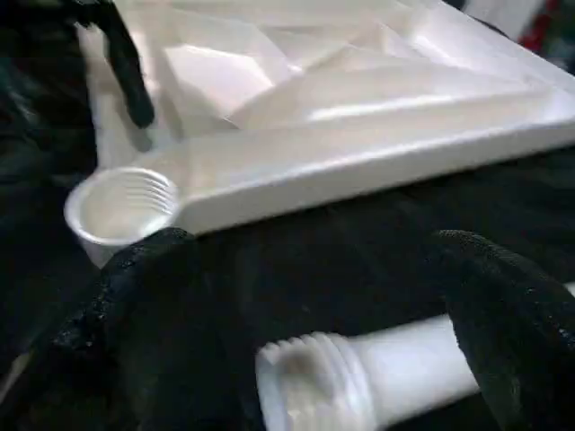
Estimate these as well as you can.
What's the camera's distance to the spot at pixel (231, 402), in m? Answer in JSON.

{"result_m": 0.172}

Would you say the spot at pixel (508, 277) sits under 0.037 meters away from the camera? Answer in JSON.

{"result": false}

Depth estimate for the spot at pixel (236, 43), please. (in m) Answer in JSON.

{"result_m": 0.403}

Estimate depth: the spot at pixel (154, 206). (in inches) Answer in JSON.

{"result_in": 7.6}

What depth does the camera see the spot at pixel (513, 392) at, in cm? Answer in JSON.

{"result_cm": 7.0}

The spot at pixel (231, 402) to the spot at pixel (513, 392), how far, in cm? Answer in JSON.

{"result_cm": 13.7}

